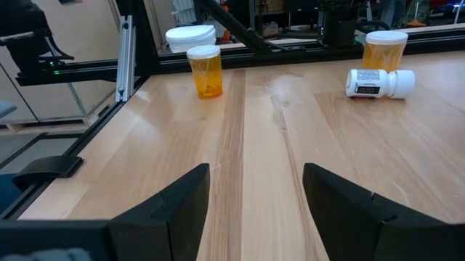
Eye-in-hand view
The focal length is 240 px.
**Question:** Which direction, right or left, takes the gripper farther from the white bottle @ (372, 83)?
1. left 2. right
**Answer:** 1

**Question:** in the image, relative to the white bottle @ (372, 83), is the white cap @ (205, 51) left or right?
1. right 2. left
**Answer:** 2

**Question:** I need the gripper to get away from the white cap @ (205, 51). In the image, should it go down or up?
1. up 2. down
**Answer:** 2

